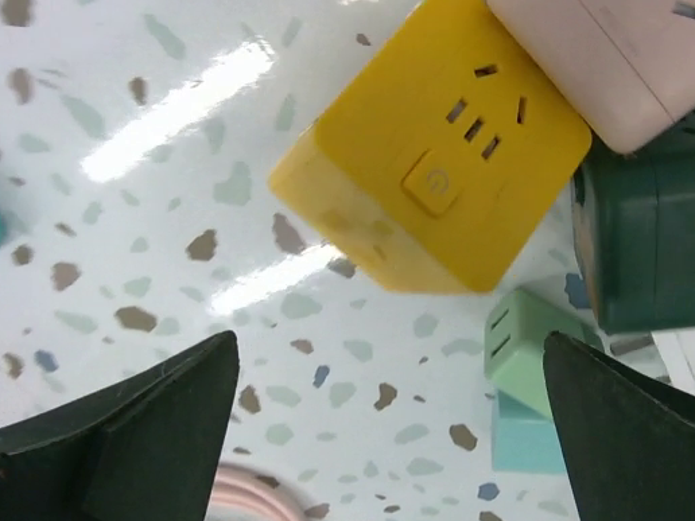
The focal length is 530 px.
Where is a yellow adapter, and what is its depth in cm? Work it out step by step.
Location: (430, 172)
Endpoints: (358, 77), (531, 232)
Size in pixels = √((531 - 358)² + (232 - 77)²) = 232 px
Actual size ≈ 5.7 cm
Distance = focal length · actual size / size in pixels = 530 · 5.7 / 232 = 13.0 cm
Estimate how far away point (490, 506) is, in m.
0.30
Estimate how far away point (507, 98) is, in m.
0.13
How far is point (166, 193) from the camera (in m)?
0.22
